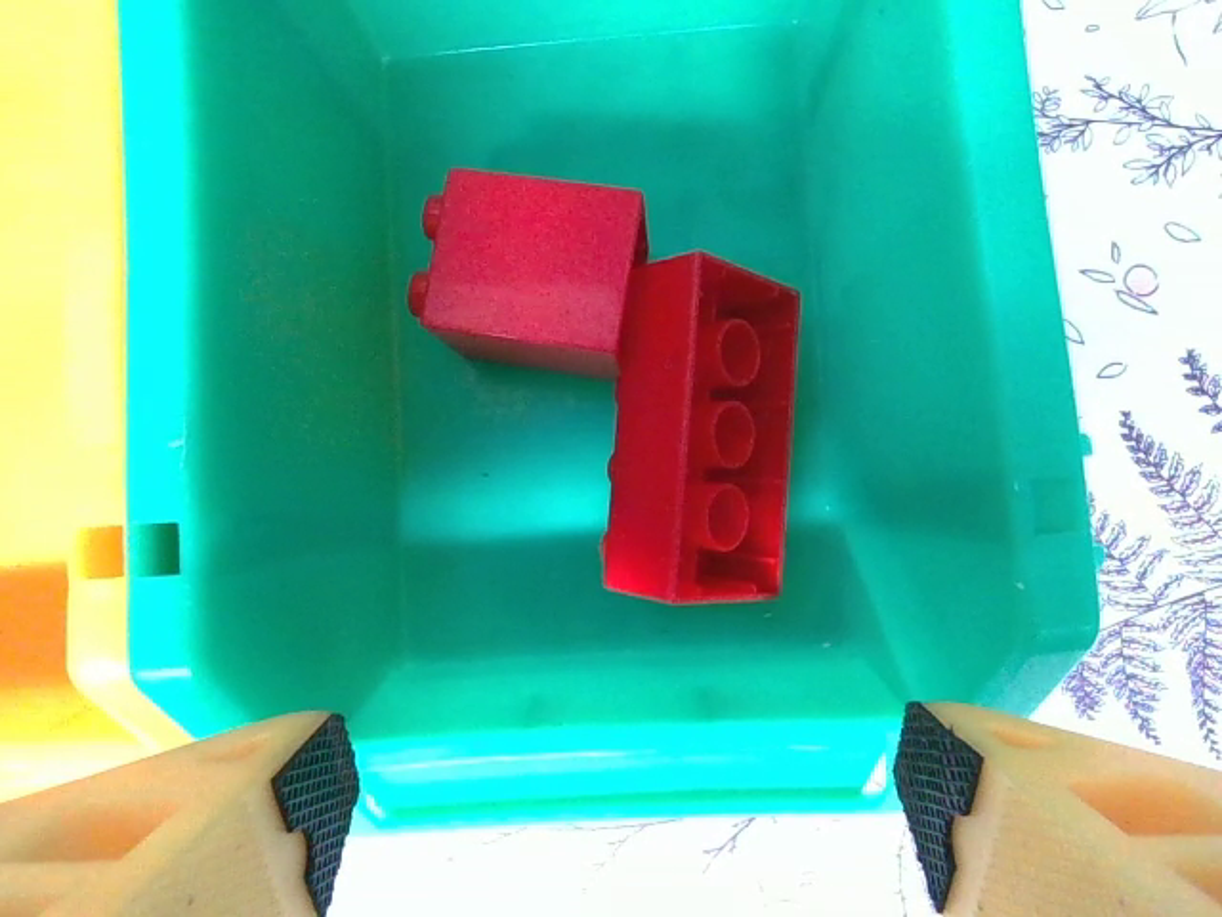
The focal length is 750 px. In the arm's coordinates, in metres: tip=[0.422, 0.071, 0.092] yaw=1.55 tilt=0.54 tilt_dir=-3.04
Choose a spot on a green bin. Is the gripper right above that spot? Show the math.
Green bin: pixel (251, 383)
Where the gripper would land: (643, 656)
Offset right in the picture ≈ -0.056 m
Offset up in the picture ≈ 0.049 m
Picture right, in the arm's axes = (cos(yaw), sin(yaw)) = (cos(1.55), sin(1.55)) = (0.021, 1.000)
Picture up, in the arm's axes = (-sin(yaw), cos(yaw)) = (-1.000, 0.021)
Move = offset right * picture right + offset up * picture up = -0.056 * (0.021, 1.000) + 0.049 * (-1.000, 0.021) = (-0.050, -0.055) m
Goal = tip + move = (0.422, 0.071) + (-0.050, -0.055) = (0.372, 0.016) m
Distance to move = sqrt((-0.050)^2 + (-0.055)^2) = 0.074 m
Lined up (within 0.02 m)? 0.074 >= 0.02, so no
